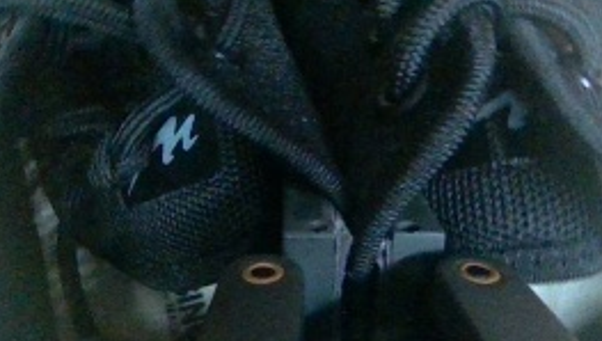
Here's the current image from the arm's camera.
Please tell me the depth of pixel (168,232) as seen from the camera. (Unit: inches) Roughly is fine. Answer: Roughly 4 in.
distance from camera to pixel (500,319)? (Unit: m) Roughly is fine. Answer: Estimated at 0.06 m.
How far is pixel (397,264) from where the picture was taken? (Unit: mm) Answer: About 81 mm from the camera.
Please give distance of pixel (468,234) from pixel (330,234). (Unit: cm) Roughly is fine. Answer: They're about 3 cm apart.
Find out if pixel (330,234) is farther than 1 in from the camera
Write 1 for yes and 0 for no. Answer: 1
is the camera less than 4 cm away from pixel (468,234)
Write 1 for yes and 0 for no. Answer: 0
